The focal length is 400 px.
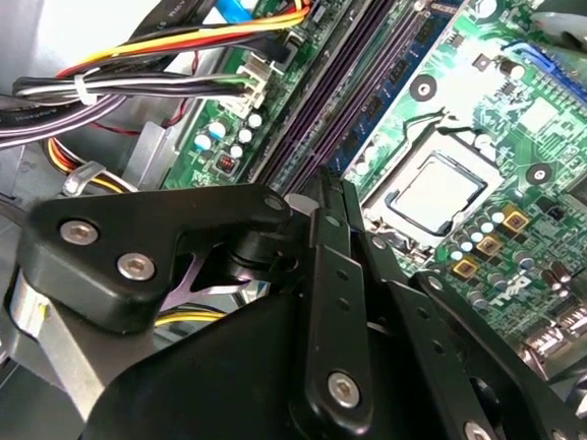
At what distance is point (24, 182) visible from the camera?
17.3 centimetres

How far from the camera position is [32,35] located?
0.644ft

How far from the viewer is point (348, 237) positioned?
4.71 inches

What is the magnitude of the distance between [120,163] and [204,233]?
151 millimetres

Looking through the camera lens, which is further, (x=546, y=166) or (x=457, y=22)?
(x=546, y=166)

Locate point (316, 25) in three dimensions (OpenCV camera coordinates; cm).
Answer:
(1.0, -8.2, 16.9)

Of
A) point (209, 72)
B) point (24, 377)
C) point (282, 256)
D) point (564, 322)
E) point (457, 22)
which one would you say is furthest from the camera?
point (564, 322)

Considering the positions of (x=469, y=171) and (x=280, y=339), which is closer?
(x=280, y=339)

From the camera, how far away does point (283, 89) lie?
0.596 ft

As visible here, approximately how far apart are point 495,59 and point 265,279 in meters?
0.14

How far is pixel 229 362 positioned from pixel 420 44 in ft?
0.49

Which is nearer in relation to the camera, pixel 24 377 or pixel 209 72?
pixel 209 72

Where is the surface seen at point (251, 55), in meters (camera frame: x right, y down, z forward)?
(-0.018, -0.070, 0.171)

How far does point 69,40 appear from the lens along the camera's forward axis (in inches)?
7.71

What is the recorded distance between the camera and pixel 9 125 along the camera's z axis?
0.431ft

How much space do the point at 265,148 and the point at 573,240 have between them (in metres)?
0.17

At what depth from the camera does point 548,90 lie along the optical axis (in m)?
0.18

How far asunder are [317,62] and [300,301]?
11.7 cm

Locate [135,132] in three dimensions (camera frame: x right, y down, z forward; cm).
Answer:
(-8.3, -4.6, 21.2)

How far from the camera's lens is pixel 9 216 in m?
0.15

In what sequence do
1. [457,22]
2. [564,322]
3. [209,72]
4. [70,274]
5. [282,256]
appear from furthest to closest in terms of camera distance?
[564,322] → [209,72] → [457,22] → [282,256] → [70,274]

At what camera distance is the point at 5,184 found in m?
0.17

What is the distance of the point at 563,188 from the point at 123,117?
0.751ft
